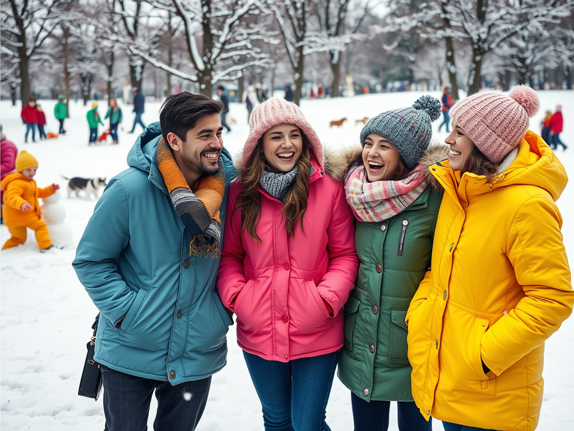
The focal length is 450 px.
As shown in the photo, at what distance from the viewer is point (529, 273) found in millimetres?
1885

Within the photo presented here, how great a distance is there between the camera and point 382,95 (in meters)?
29.6

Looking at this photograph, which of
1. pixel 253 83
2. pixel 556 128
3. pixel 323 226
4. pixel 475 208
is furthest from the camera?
pixel 253 83

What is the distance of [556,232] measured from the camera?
1.88m

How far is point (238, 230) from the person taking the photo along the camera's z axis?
2609mm

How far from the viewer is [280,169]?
255 cm

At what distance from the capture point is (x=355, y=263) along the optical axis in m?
2.56

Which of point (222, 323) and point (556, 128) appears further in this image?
point (556, 128)

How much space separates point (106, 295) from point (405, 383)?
1.65 m

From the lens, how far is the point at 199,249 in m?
2.23

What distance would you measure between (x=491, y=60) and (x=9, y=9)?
3845cm

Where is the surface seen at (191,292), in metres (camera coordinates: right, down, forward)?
(-0.50, 0.41, 2.34)

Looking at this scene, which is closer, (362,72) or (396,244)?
(396,244)

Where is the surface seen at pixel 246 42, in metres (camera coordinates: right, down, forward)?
(-1.44, -6.13, 15.79)

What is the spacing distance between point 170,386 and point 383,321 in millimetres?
1223

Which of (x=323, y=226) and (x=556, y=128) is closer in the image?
(x=323, y=226)

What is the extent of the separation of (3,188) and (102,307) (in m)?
6.10

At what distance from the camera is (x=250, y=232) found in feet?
8.23

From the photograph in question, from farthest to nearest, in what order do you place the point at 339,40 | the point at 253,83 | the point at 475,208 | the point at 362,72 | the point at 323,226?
the point at 362,72
the point at 253,83
the point at 339,40
the point at 323,226
the point at 475,208

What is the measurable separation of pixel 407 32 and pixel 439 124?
21.4 ft

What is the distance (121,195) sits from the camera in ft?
7.22

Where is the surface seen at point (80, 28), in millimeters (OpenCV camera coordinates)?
(-11461, -10369, 24766)

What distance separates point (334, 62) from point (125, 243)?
29885 millimetres
